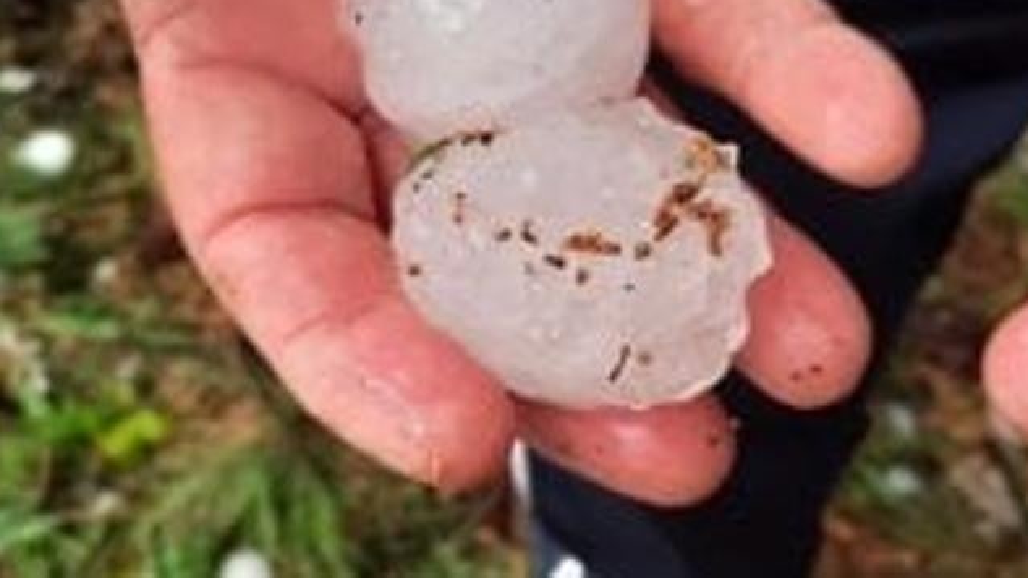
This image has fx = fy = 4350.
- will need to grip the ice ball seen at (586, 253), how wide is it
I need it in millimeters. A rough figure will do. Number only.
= 50
